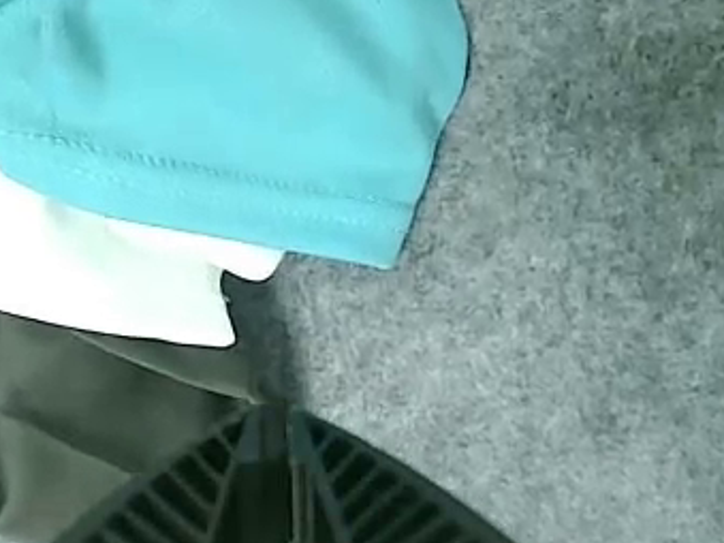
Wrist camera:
Prompt: The dark olive shirt at (26, 396) is how far from the white shirt at (26, 236)?
(1) 4.0 cm (2) 2.6 cm
Response: 1

Prompt: What is the depth value of the white shirt at (26, 236)?
(1) 85.1 cm (2) 21.8 cm (3) 168.0 cm (4) 43.1 cm
Response: 2

Prompt: What's the depth to the point at (607, 174)?
(1) 41.8 cm (2) 25.0 cm
Response: 2

Prompt: Work out how far the point at (607, 174) is from the point at (449, 413).
(1) 5.1 cm (2) 7.5 cm
Response: 2

Prompt: Find the depth of the point at (584, 197).
(1) 25.1 cm (2) 9.6 cm (3) 40.4 cm (4) 15.5 cm
Response: 1

Prompt: From the camera, how far is the point at (552, 336)?
(1) 39.3 cm (2) 16.3 cm (3) 25.3 cm
Response: 3

Prompt: Distance, the point at (477, 60) to the point at (265, 67)?
(1) 3.1 cm (2) 6.5 cm
Response: 2

Prompt: What is the true 3D distance from the point at (297, 229) to the point at (552, 336)?
(1) 7.3 cm (2) 4.3 cm (3) 12.5 cm
Response: 1

